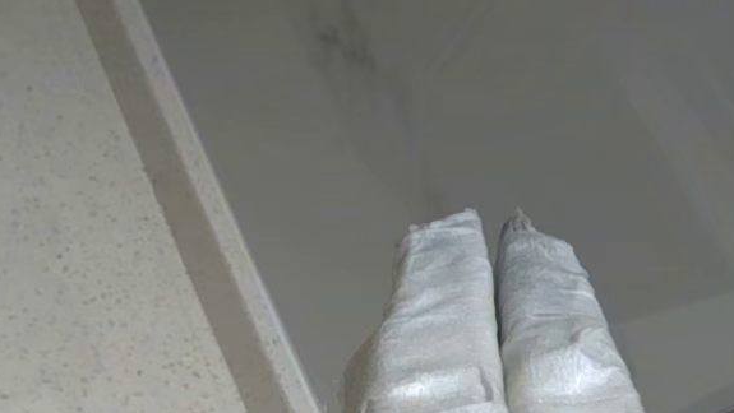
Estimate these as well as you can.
**Question:** Could you estimate how far the point at (x=402, y=111) is from the camera?
[A] 61 centimeters [B] 41 centimeters
**Answer:** [B] 41 centimeters

**Question:** Guess how far the point at (x=686, y=300) is from the lens.
[A] 30 centimeters [B] 19 centimeters
**Answer:** [A] 30 centimeters

**Question:** Depth estimate for the point at (x=370, y=274), please.
[A] 69 centimeters [B] 43 centimeters
**Answer:** [B] 43 centimeters

